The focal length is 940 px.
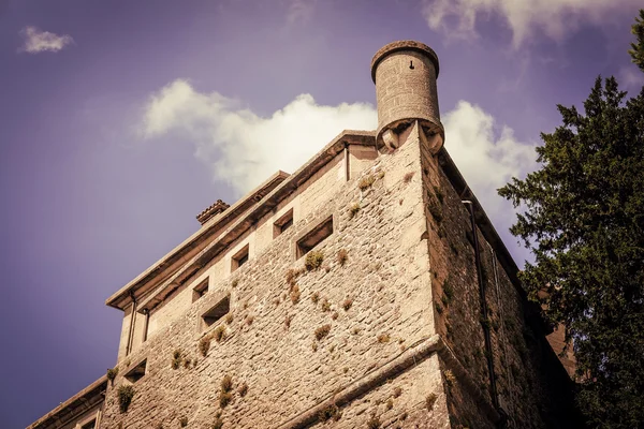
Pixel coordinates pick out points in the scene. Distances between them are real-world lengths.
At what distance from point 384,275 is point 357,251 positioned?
1.27 metres

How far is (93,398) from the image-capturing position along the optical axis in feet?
88.7

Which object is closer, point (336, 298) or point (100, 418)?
point (336, 298)

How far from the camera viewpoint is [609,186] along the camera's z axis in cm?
2209

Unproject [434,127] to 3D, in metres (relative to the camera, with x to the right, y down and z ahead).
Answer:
(2.48, -1.93, 20.67)

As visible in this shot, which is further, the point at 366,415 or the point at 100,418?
the point at 100,418

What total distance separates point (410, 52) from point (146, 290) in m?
11.6

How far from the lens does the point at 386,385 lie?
55.7 ft

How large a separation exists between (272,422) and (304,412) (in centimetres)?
124

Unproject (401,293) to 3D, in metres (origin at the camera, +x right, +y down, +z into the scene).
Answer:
(1.54, 1.52, 18.00)

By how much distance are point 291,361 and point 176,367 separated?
4858 millimetres

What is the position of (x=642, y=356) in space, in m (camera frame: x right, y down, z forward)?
(6.52, 2.89, 19.03)

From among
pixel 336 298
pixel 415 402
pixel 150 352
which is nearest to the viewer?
pixel 415 402

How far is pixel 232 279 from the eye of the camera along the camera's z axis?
77.4 feet

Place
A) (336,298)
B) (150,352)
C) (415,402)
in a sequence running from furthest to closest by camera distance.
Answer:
(150,352) > (336,298) > (415,402)

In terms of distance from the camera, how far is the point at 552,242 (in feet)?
73.8

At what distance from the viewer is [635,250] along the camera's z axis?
2048 cm

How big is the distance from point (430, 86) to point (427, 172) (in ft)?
7.66

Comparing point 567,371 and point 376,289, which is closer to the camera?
point 376,289

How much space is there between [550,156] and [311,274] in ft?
22.9

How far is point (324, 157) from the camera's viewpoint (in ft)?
75.0

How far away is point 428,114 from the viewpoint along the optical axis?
68.1 ft

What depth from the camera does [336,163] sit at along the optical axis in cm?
2262
